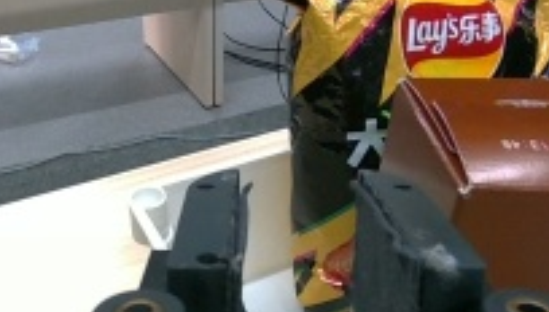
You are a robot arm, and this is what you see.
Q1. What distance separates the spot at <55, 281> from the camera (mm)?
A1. 340 millimeters

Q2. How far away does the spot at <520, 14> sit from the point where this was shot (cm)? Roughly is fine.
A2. 29 centimeters

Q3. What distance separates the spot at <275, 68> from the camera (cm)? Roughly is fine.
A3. 204 centimeters

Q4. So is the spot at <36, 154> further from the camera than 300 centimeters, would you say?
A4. nope

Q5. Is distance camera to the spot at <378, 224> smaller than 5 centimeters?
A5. nope

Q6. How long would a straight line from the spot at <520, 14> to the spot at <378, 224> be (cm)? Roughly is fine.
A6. 23 centimeters

